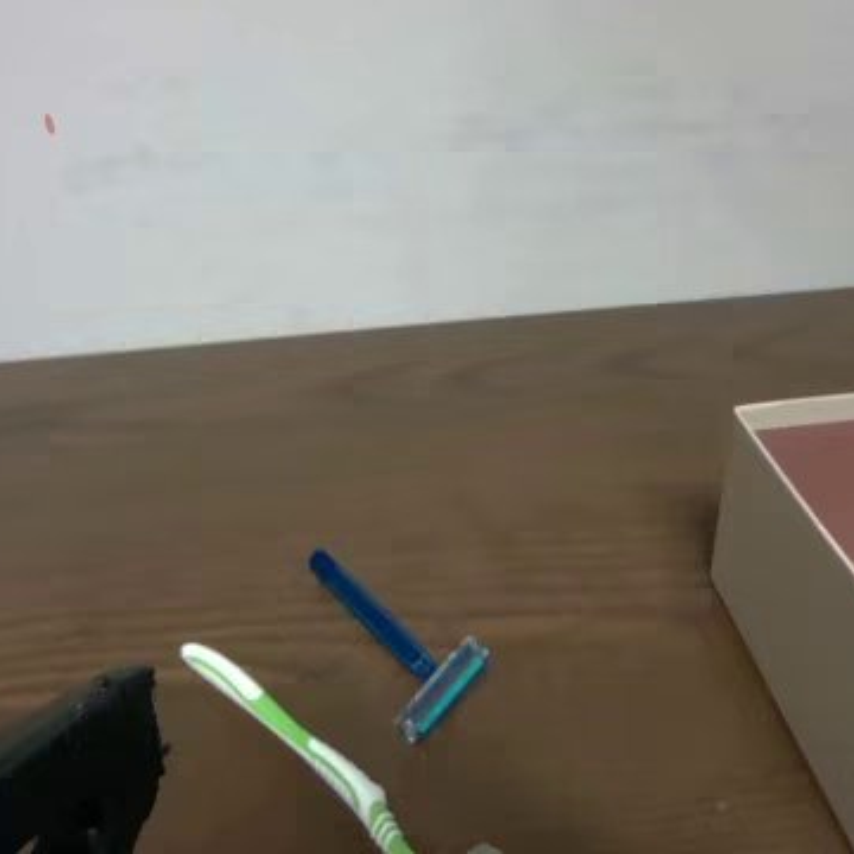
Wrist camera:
> What distance along the pointing axis separates the jaws from the blue razor seen at <444, 677>? I need it in millimetres. Reply in plain English.
It's 158 mm.
> need to line the fingers up with the toothbrush seen at <359, 793>, which way, left or right? Reply in plain English.
That's left.
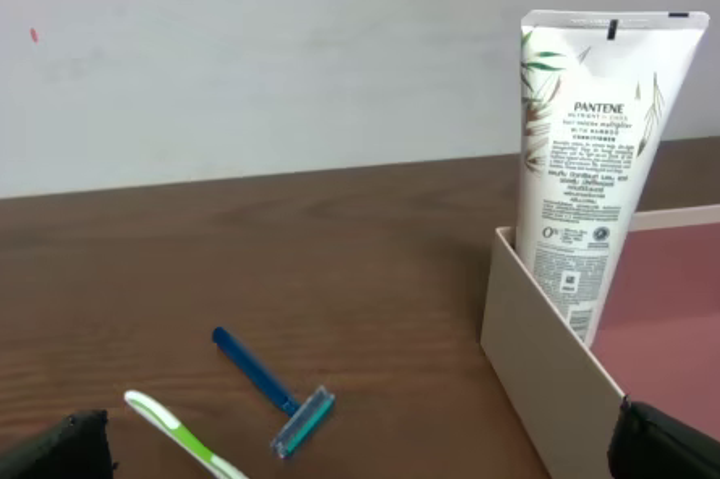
> What distance along the pointing axis separates the jaws from the white Pantene tube seen at <607, 60>? I need it in millimetres. Reply in plain English.
It's 170 mm.
> need to line the fingers up with the blue razor seen at <308, 415>, which way, left or right? Reply in plain English.
That's left.
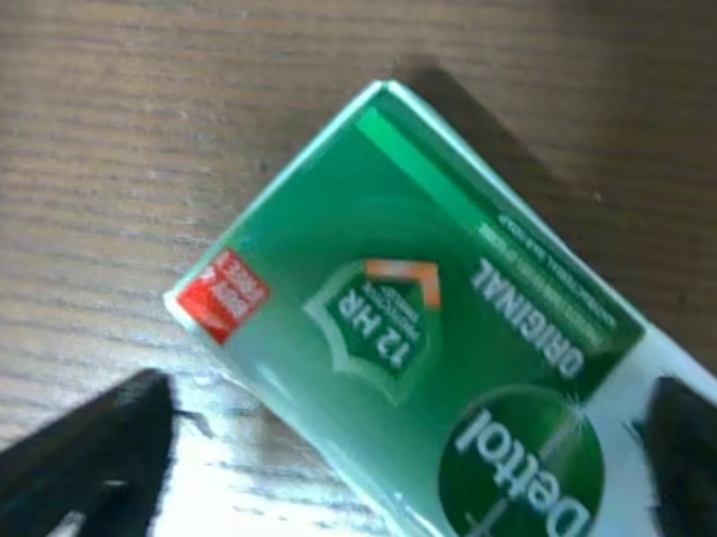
> What distance along the pointing axis separates the jaws from the small green-labelled box seen at <391, 299>? I need it in millimetres. Reply in plain English.
It's 9 mm.
